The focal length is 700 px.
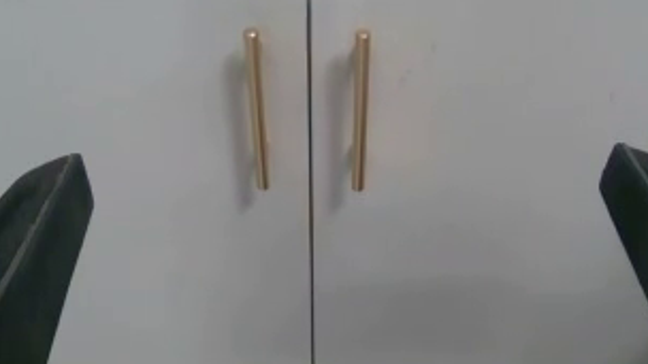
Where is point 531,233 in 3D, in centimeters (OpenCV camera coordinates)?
(19.6, 5.0, 65.8)

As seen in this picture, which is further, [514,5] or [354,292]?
[354,292]

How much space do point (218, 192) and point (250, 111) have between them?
0.392 ft

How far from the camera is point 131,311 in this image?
72.3 cm

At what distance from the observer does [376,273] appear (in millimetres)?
693

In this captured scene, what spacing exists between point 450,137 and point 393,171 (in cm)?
5.9

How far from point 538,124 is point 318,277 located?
26.1 centimetres

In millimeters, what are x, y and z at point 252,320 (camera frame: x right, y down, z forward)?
(-78, 151, 735)

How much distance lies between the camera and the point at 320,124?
57.9cm

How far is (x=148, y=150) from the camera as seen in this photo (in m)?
0.591

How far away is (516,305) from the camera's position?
72.4 centimetres

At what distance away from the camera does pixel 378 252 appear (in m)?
0.673

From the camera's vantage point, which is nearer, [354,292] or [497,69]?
[497,69]

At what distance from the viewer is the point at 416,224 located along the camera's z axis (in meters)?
0.651

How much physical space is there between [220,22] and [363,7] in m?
0.107

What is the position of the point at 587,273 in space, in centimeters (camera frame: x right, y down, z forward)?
(26.3, 9.3, 69.5)

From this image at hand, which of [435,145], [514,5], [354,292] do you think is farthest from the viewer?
[354,292]

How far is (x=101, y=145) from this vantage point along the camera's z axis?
23.13 inches

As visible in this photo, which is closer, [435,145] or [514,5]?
[514,5]

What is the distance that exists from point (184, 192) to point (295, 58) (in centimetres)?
17.0

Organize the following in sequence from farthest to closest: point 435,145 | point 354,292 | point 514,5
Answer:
point 354,292 → point 435,145 → point 514,5

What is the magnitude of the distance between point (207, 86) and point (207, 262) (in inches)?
7.95

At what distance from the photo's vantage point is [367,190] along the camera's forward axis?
2.048 feet
